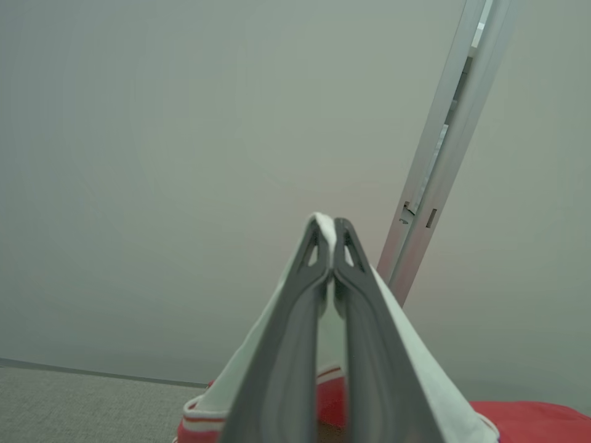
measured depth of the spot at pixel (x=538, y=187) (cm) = 46.7
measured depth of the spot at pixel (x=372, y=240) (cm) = 49.0
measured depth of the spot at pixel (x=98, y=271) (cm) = 49.6
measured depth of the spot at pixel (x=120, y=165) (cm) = 44.0
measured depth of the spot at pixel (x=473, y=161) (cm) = 44.9
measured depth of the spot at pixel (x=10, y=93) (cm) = 40.4
